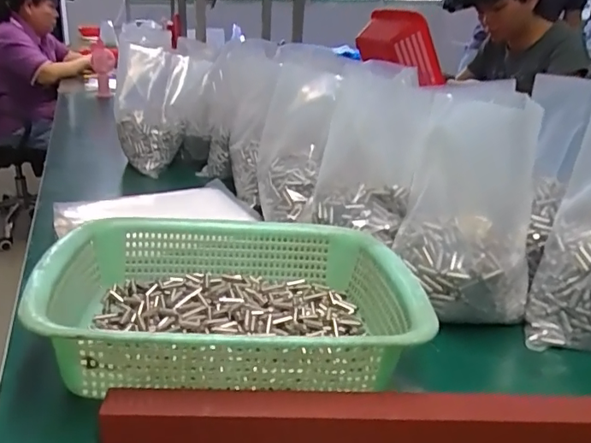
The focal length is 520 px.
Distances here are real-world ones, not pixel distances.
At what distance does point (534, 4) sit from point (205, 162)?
981 mm

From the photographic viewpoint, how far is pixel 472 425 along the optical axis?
34.2cm

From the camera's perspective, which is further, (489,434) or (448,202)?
(448,202)

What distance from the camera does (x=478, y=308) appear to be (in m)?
0.486

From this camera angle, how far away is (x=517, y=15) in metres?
1.357

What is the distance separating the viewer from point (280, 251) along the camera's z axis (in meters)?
0.532

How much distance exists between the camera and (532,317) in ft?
1.674

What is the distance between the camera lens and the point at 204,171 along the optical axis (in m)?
0.900

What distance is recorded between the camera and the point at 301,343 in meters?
0.338

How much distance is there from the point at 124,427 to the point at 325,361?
0.137 m

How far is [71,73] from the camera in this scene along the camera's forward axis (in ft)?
5.795

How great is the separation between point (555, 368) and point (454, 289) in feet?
0.394

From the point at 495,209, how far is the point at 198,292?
30.5 cm

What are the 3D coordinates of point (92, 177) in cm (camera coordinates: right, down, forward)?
(-43.3, -9.4, 108.2)

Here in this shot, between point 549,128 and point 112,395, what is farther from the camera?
point 549,128

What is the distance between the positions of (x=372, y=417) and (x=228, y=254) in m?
0.240

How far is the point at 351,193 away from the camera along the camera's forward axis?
1.845 ft

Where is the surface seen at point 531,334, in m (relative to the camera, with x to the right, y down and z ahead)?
(0.218, 0.105, 0.498)

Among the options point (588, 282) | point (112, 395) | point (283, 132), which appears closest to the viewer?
point (112, 395)

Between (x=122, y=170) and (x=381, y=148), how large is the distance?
58.9 cm

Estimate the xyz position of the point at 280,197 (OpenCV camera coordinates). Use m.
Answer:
(-0.019, -0.032, 0.677)

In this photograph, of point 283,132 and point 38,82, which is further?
point 38,82

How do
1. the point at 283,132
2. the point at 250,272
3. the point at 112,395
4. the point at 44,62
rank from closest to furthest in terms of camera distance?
1. the point at 112,395
2. the point at 250,272
3. the point at 283,132
4. the point at 44,62
